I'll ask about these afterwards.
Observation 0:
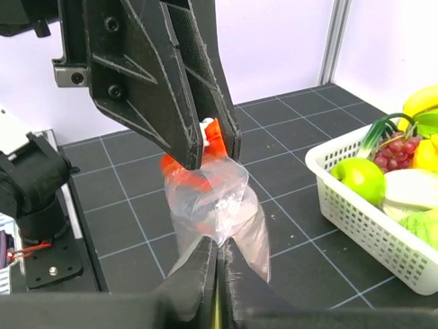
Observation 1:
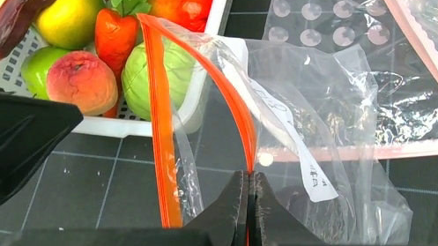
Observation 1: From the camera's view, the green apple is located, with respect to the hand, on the left.
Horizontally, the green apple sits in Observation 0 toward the right.
